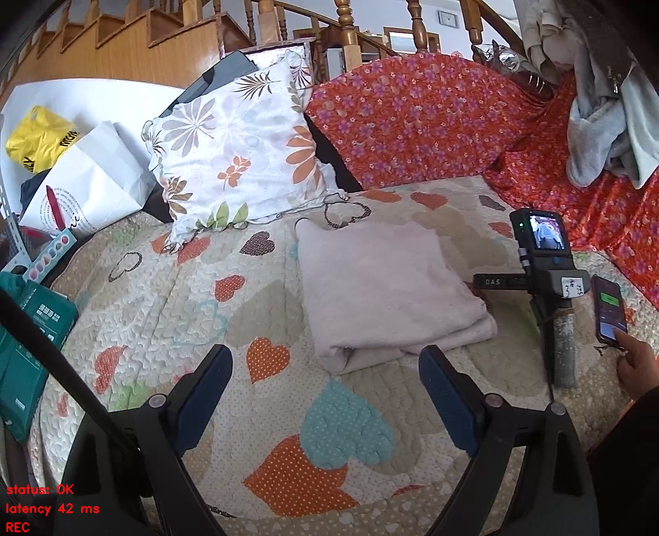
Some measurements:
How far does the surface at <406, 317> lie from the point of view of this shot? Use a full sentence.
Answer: The picture puts the surface at <406, 317> at a depth of 26.3 cm.
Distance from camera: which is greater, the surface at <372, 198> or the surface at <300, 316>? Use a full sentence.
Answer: Of the surface at <372, 198> and the surface at <300, 316>, the more remote from the camera is the surface at <372, 198>.
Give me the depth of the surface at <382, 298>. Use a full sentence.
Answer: Relative to the camera, the surface at <382, 298> sits at a depth of 27.8 cm.
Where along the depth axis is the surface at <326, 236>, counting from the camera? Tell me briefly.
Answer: The scene depth at the surface at <326, 236> is 36.5 cm.
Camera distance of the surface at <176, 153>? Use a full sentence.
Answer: The surface at <176, 153> appears at a camera distance of 50.7 cm.
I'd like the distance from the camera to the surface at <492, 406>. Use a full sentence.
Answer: The surface at <492, 406> lies at roughly 6.2 cm from the camera.
